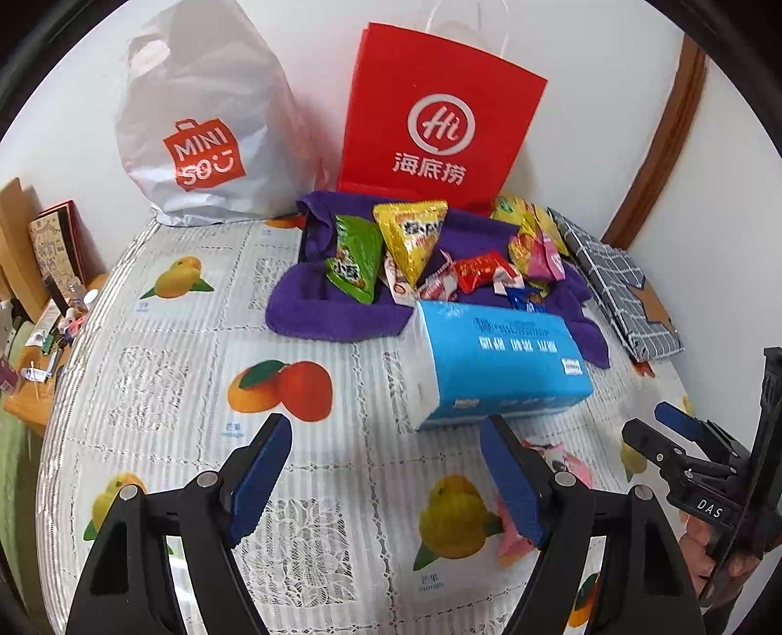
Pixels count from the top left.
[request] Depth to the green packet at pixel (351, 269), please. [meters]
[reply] 0.272 m
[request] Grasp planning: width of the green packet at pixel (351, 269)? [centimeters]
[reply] 4.2 cm
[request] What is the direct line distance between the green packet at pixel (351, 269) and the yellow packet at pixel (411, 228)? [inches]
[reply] 2.7 in
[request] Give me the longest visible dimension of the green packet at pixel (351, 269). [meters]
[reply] 0.075 m
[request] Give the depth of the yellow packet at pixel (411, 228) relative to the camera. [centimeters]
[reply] 26.4 cm
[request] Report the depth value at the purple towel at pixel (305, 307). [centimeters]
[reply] 23.0 cm
